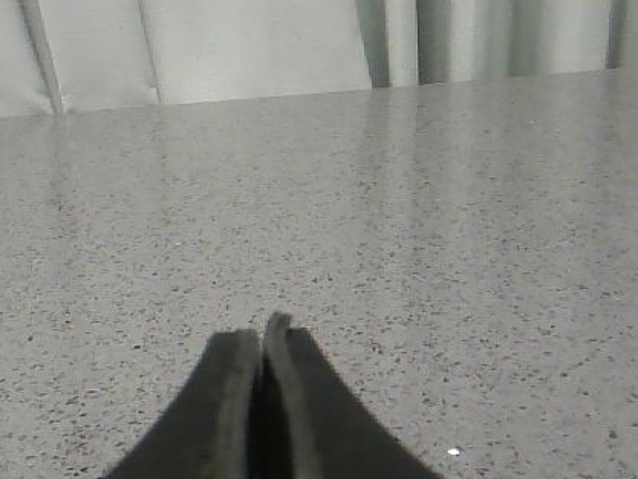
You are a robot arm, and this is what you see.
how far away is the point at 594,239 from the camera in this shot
37.8 cm

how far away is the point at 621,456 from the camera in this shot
23.9 cm

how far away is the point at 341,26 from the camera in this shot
66.2 cm

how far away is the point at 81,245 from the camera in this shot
39.5 cm

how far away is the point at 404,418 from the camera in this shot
25.7 cm

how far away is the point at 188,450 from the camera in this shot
8.1 cm

